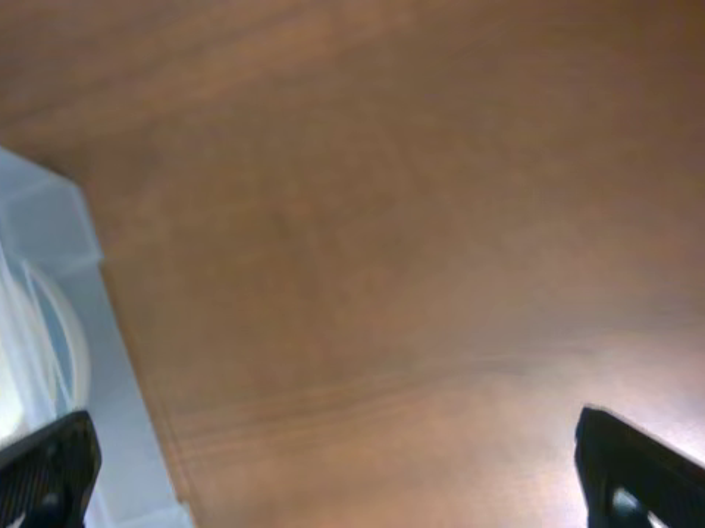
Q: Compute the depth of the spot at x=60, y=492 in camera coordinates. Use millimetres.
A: 80 millimetres or so.
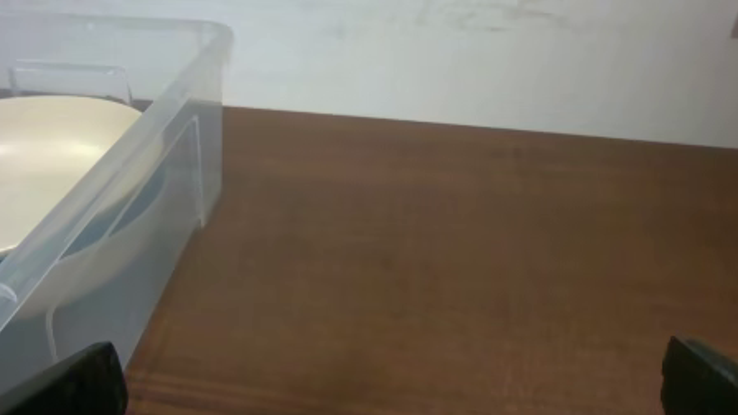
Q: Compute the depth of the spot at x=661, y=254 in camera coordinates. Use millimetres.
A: 421 millimetres or so.
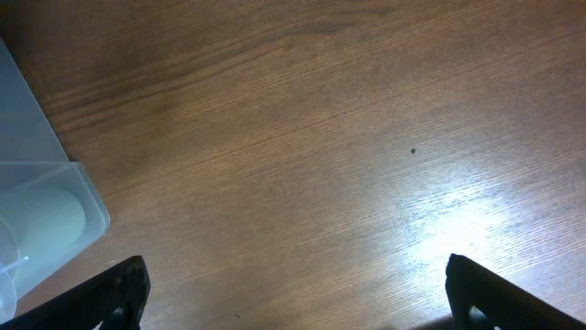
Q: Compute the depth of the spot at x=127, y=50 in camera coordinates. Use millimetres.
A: 272 millimetres or so.
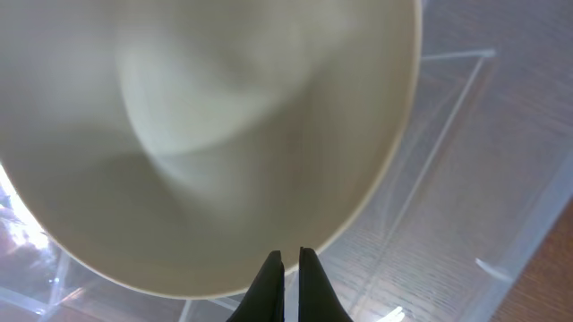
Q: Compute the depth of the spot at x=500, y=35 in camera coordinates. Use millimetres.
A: 178 millimetres or so.
